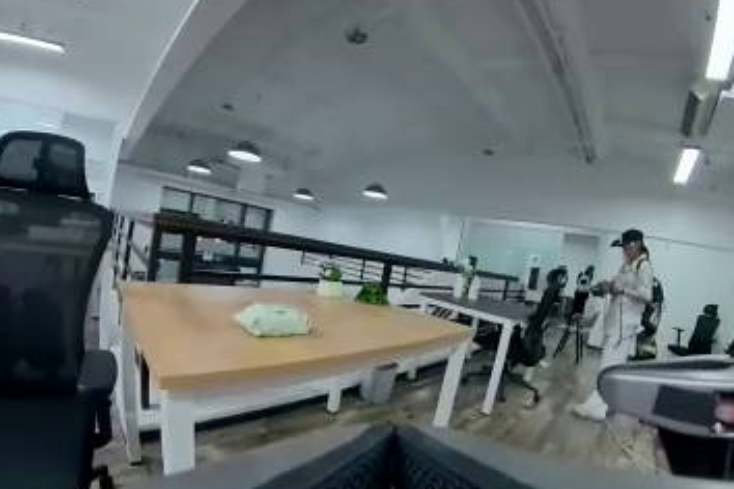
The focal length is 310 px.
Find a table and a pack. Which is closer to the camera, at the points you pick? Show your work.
Table: at (202, 342), depth ≈ 60.9 cm
Pack: at (274, 322), depth ≈ 74.4 cm
Depths: 60.9 < 74.4
Closer: table
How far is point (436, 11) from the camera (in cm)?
266.5
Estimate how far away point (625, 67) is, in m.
2.604
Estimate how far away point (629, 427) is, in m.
2.087
